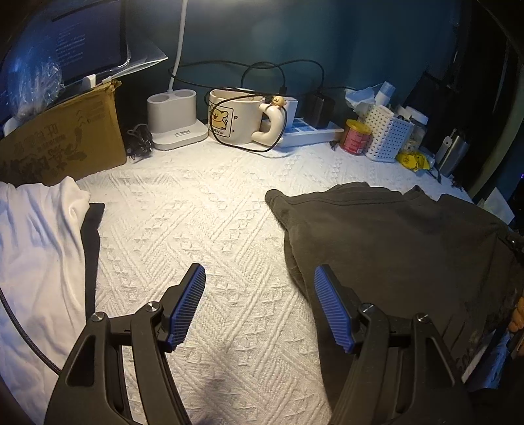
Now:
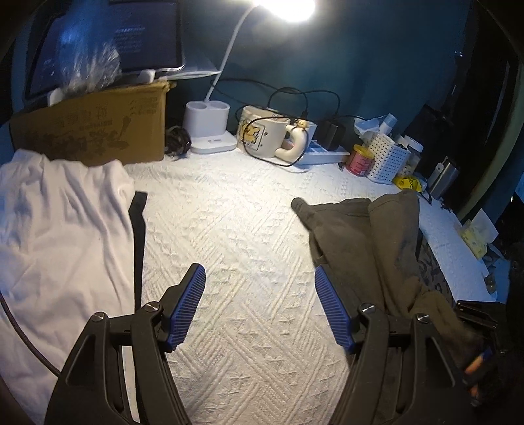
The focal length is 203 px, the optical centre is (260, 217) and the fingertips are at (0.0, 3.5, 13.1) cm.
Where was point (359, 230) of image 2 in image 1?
[351, 222]
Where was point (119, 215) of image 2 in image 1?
[71, 236]
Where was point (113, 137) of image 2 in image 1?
[70, 150]
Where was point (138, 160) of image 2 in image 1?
[99, 168]
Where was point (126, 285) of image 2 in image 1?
[77, 308]
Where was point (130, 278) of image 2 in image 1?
[81, 301]
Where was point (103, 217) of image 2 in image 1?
[60, 238]
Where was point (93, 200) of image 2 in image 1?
[51, 222]
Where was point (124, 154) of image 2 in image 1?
[85, 164]
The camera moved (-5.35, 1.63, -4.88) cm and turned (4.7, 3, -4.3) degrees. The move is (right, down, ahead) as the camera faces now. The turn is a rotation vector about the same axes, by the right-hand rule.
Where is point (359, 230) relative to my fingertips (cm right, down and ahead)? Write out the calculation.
Same point in image 1: (351, 222)
Lens distortion: too large to triangulate
Estimated depth ~ 28.8 cm
Right of the camera ~ 15.3 cm
Down from the camera ~ 2.1 cm
From the fingertips = (right, down, depth) - fingertips = (15.3, 2.1, 28.8) - (0.0, 3.5, 13.1) = (15.3, -1.4, 15.7) cm
Between the fingers? no
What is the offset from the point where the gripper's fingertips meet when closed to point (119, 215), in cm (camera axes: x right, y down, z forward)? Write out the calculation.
Same point in image 1: (71, 236)
Lens distortion: too large to triangulate
Estimated depth ~ 17.5 cm
Right of the camera ~ -14.8 cm
Down from the camera ~ -0.2 cm
From the fingertips = (right, down, depth) - fingertips = (-14.8, -0.2, 17.5) - (0.0, 3.5, 13.1) = (-14.8, -3.7, 4.4) cm
Between the fingers? no
